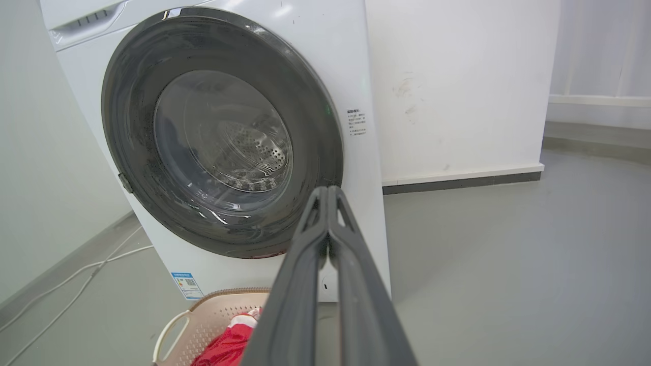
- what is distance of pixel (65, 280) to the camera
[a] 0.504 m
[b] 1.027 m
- b
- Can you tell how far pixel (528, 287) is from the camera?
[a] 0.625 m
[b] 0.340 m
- a
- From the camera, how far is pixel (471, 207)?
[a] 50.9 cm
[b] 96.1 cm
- b
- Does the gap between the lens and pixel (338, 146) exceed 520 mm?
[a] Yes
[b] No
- b
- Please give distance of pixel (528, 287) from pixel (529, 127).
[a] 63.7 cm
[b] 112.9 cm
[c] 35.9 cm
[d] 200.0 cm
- a
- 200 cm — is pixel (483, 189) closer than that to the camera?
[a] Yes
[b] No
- a
